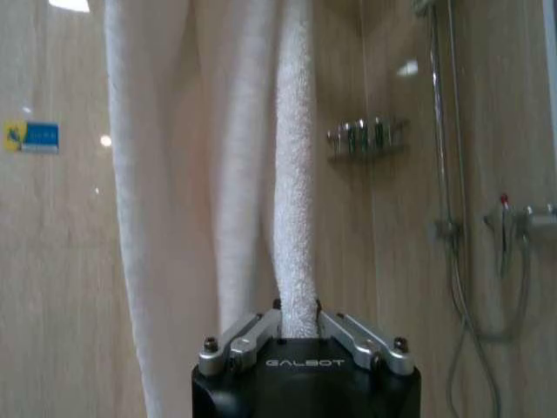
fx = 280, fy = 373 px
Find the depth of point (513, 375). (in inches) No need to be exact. 29 in, roughly.
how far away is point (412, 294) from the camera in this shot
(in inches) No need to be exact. It's roughly 40 in from the lens.
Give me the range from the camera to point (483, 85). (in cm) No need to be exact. 80 cm, roughly.
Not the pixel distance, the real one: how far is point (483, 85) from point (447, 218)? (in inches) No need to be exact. They're about 12 in apart.
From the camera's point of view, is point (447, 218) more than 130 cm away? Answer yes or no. no
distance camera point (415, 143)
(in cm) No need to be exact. Close to 102 cm.
